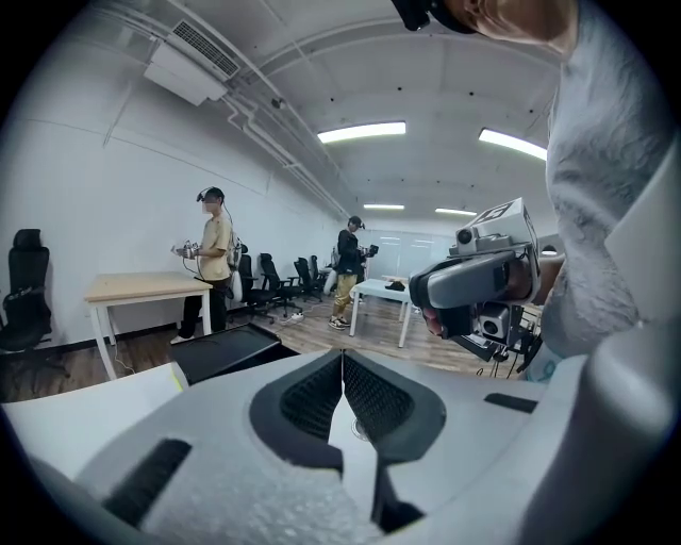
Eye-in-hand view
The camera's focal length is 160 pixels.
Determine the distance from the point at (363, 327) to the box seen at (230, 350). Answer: Approx. 2.590 metres.
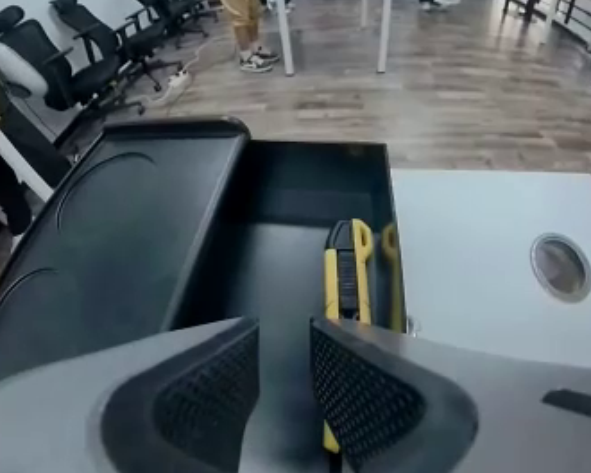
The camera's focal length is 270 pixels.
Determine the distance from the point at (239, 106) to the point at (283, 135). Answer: Approx. 0.508 metres.
